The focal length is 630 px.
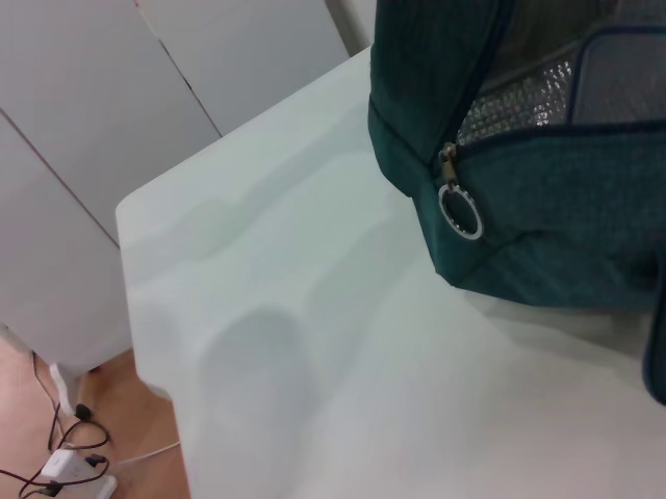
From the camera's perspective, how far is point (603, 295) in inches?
12.37

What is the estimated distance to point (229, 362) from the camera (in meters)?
0.472

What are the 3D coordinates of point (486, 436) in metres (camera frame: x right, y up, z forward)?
(0.076, -0.096, 0.330)

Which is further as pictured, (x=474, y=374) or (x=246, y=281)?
(x=246, y=281)

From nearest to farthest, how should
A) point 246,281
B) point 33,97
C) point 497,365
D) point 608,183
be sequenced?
point 608,183 → point 497,365 → point 246,281 → point 33,97

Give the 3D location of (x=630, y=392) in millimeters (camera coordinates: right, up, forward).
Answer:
(145, -71, 317)

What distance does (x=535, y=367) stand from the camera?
349 mm

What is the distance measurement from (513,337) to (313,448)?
0.445 feet

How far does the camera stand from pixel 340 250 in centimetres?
51.8

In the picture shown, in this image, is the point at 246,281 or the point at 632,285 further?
the point at 246,281

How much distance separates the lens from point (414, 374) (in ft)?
1.252

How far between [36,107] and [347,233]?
3.460 ft

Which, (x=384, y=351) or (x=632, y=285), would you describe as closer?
(x=632, y=285)

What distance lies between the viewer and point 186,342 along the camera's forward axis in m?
0.511

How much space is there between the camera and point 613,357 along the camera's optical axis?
1.101 feet

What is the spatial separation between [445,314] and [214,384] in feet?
0.583

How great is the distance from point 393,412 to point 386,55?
19.9 centimetres

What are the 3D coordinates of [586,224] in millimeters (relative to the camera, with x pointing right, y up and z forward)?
(108, 12, 278)

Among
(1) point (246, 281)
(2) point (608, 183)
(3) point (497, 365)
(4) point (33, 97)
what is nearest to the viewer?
(2) point (608, 183)

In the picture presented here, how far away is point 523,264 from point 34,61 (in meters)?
1.253

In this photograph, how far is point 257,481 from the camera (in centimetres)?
38.3

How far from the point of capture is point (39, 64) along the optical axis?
129.0cm

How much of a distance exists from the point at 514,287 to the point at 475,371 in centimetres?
5.4
